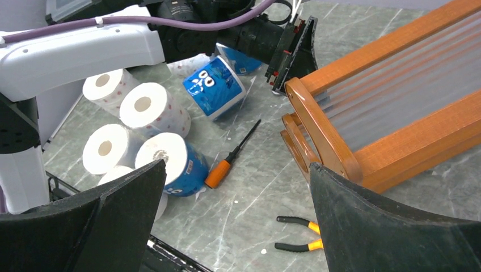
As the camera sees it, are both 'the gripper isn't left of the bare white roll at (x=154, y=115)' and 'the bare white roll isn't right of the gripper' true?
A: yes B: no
A

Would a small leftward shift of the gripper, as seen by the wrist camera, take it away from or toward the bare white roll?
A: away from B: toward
B

